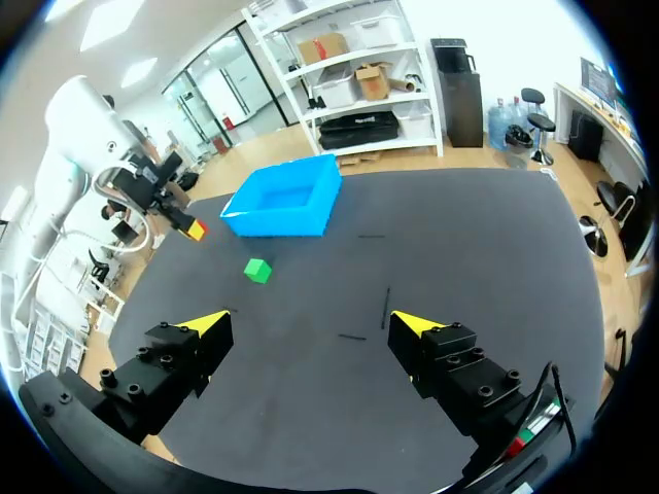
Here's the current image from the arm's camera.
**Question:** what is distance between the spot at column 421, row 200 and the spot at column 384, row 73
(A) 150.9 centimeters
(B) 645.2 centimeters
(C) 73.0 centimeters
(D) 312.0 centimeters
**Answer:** (A) 150.9 centimeters

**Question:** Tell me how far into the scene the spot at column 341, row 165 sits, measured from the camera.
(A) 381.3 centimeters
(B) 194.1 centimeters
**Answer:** (B) 194.1 centimeters

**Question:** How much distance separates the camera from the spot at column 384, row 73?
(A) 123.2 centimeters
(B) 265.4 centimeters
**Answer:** (A) 123.2 centimeters

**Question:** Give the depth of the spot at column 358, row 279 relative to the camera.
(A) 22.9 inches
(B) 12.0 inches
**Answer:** (B) 12.0 inches

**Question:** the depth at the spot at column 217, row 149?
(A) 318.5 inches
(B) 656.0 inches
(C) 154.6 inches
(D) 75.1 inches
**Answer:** (C) 154.6 inches

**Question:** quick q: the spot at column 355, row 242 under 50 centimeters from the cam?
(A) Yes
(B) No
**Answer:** (A) Yes

